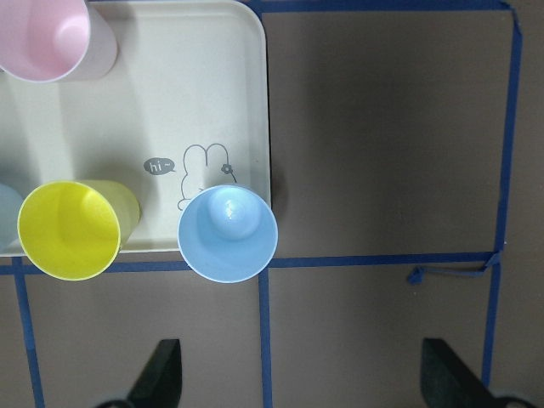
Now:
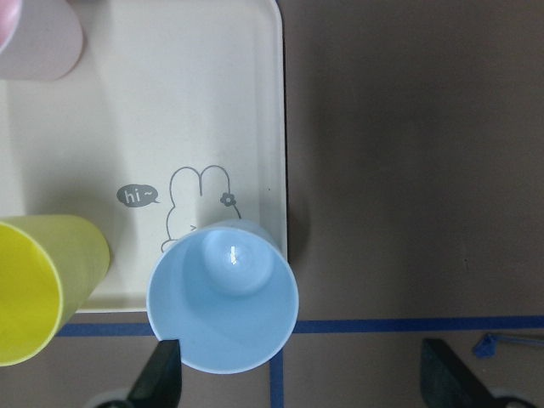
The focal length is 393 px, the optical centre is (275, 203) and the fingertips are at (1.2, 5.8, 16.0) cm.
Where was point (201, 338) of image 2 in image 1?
[211, 262]
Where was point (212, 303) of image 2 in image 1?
[217, 243]
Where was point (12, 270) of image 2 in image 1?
[73, 219]
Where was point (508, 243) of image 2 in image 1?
[432, 200]
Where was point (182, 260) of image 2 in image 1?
[196, 213]
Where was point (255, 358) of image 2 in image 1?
[250, 273]
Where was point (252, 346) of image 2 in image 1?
[245, 267]
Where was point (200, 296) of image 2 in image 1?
[208, 237]
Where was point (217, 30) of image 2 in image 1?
[217, 43]
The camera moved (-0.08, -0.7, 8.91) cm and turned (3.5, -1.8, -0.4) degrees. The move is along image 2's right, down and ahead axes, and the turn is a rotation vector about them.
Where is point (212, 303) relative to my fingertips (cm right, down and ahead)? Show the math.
In image 1: (217, 243)
Lens distortion: small
Without the rotation = (217, 243) rotated by (-3.5, 1.8, 0.4) degrees = (229, 267)
Shift in y = 267 - 303 = -36 px
Pixels from centre = 267 - 203 = 64 px
Depth = (focal length * move down - pixels from centre * move ahead) / shift = (393 * (-0.7) - 64 * 8.91) / (-36) = (-275.1 - 570.24) / (-36) = -845.34 / (-36) = 23.5 cm
Right of the camera = (x - centre x) * depth / focal length = (212 - 275) * 23.5 / 393 = -3.8 cm
Down from the camera = (y - centre y) * depth / focal length = (303 - 203) * 23.5 / 393 = 6.0 cm
From the fingertips = (right, down, depth) - fingertips = (-3.8, 6.0, 23.5) - (1.2, 5.8, 16.0) = (-5.0, 0.2, 7.5) cm
Would closing now pinch that exact spot? no
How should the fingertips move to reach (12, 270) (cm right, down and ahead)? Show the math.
In image 1: (73, 219)
Lens distortion: small
Without the rotation = (73, 219) rotated by (-3.5, 1.8, 0.4) degrees = (87, 241)
Shift in x = 87 - 12 = 75 px
Pixels from centre = 87 - 275 = -188 px
Depth = (focal length * move right - pixels from centre * move ahead) / shift = (393 * (-0.08) - (-188) * 8.91) / 75 = (-31.44 - (-1675.08)) / 75 = 1643.64 / 75 = 21.9 cm
Right of the camera = (x - centre x) * depth / focal length = (12 - 275) * 21.9 / 393 = -14.7 cm
Down from the camera = (y - centre y) * depth / focal length = (270 - 203) * 21.9 / 393 = 3.7 cm
From the fingertips = (right, down, depth) - fingertips = (-14.7, 3.7, 21.9) - (1.2, 5.8, 16.0) = (-15.9, -2.1, 5.9) cm
Would closing now pinch that exact spot? no
